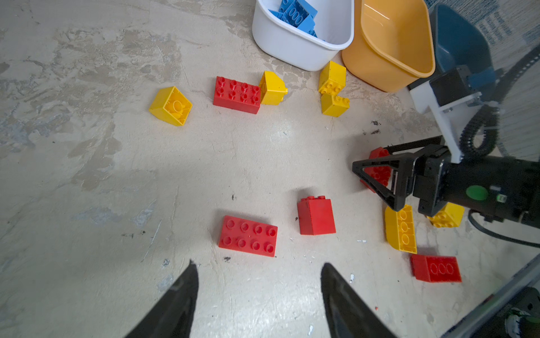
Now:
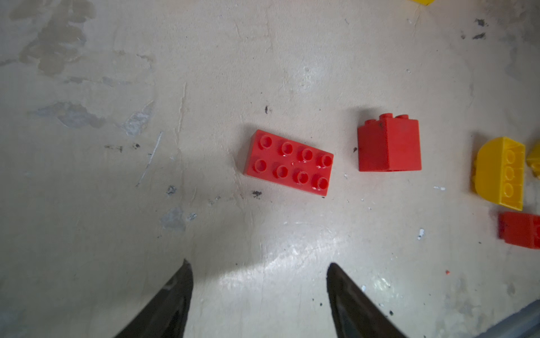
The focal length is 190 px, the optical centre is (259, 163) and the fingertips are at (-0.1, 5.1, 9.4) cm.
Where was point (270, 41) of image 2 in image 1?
[234, 151]
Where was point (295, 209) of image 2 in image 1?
[255, 267]
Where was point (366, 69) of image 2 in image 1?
[300, 162]
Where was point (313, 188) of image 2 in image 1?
[264, 252]
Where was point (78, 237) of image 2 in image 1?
[97, 305]
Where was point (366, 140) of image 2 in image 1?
[301, 212]
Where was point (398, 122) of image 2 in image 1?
[317, 202]
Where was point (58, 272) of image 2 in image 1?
[80, 335]
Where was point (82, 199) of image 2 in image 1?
[103, 275]
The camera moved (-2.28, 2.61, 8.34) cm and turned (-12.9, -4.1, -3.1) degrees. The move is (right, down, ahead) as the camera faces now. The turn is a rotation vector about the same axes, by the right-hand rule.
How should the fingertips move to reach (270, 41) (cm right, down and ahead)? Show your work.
Match in image 1: (234, 151)
Lens distortion: small, but non-square pixels can throw off triangulation
Depth by eye ≈ 16.3 cm
Right of the camera ≈ 0.9 cm
Down from the camera ≈ -9.8 cm
Offset = (right, down, depth) - fingertips = (0.9, -9.8, 16.3) - (-0.1, 5.1, 9.4) = (1.0, -14.9, 6.9) cm
Between the fingers? no
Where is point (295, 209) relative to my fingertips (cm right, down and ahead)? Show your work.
Match in image 1: (255, 267)
Lens distortion: small
Without the rotation = (255, 267) rotated by (12.9, 4.1, 3.1) degrees = (264, 217)
Disparity in x = 264 - 295 = -31 px
Pixels from centre = 264 - 259 = 5 px
Depth = (focal length × move right - pixels from centre × move ahead) / disparity = (190 × (-2.28) - 5 × 8.34) / (-31) = (-433.2 - 41.7) / (-31) = -474.9 / (-31) = 15.3 cm
Right of the camera ≈ 2.9 cm
Down from the camera ≈ 3.5 cm
Offset = (right, down, depth) - fingertips = (2.9, 3.5, 15.3) - (-0.1, 5.1, 9.4) = (3.0, -1.6, 5.9) cm
Between the fingers? no
